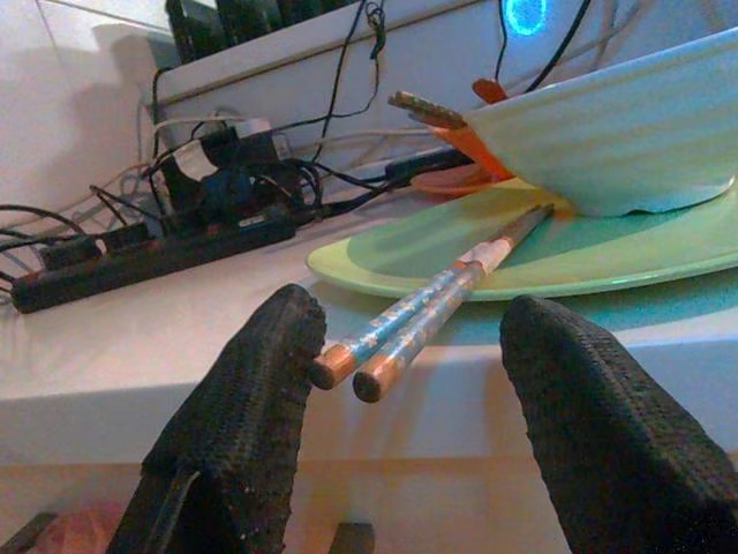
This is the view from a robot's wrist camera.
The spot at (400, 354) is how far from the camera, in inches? 3.8 inches
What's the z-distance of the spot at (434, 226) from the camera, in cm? 28.7 centimeters
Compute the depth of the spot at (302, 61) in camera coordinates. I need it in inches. 25.2 inches
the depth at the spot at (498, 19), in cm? 55.1 centimeters
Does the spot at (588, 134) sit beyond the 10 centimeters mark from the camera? yes
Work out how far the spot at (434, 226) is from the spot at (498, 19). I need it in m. 0.398 meters
